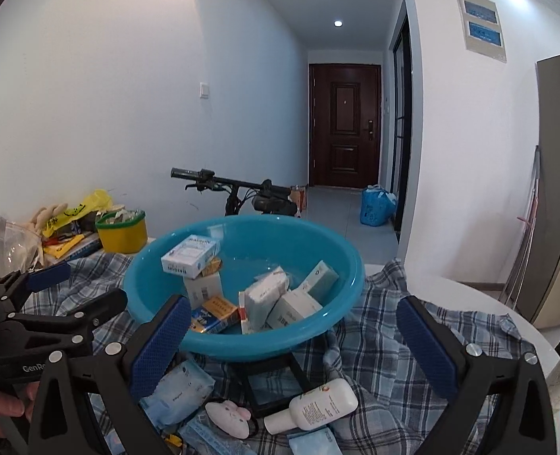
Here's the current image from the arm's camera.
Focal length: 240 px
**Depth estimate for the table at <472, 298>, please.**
346 millimetres

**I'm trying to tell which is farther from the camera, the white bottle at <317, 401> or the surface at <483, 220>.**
the surface at <483, 220>

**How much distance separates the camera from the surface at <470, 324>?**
276 millimetres

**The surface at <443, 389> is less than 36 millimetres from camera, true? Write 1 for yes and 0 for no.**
0

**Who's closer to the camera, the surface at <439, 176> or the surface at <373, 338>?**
the surface at <373, 338>

